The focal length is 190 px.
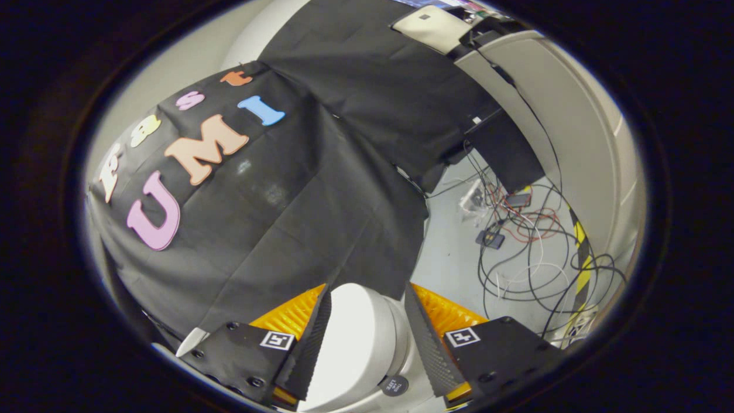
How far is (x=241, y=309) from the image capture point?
0.468 m

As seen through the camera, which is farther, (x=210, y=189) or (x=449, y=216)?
(x=449, y=216)

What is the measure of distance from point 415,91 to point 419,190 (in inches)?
27.75

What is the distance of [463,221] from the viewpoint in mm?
767

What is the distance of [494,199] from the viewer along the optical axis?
645 millimetres

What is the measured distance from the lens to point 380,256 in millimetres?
835

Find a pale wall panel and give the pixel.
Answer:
[565, 129]

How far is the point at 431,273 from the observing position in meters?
0.719

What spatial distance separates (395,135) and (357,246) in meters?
0.779

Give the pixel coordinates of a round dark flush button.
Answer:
[394, 385]

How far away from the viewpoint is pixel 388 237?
89.7 centimetres

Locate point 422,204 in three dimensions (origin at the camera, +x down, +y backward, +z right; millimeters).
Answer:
(-14, -1134, 340)

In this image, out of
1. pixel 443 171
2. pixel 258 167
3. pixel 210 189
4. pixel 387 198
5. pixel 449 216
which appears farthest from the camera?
pixel 443 171

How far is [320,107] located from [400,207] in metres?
0.842

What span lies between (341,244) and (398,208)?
1.312 ft

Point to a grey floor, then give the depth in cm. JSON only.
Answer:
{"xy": [453, 252], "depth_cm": 69.4}

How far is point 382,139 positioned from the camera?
107.5cm

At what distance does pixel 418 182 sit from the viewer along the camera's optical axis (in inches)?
46.21

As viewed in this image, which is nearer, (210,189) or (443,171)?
(210,189)

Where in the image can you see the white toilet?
[357,345]

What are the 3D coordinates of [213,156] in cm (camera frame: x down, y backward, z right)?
(-24.2, -57.6, -63.1)
